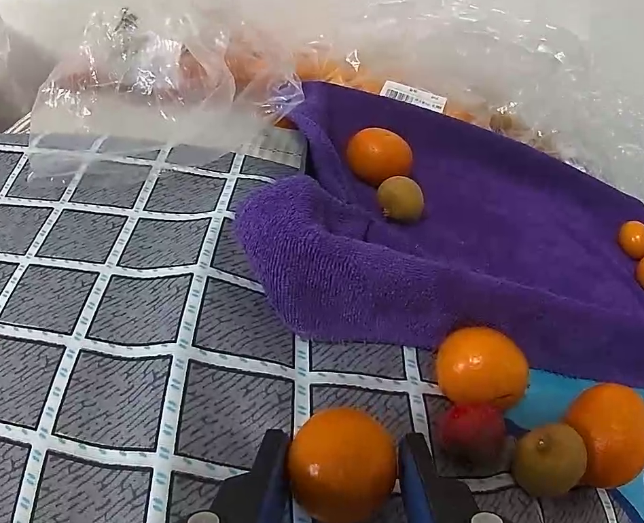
Prompt: Where along the depth axis is pixel (87, 196), counting from the camera?
Response: About 18.8 centimeters

Prompt: What distance is pixel (447, 248) from the camera at?
Response: About 21.0 centimeters

Prompt: Quick one: depth of pixel (286, 20)?
Response: About 39.9 centimeters

Prompt: Does pixel (540, 250) or pixel (32, 448) sit farther from the camera?
Response: Pixel (540, 250)

Prompt: Depth to pixel (277, 443), please.
Response: About 10.1 centimeters

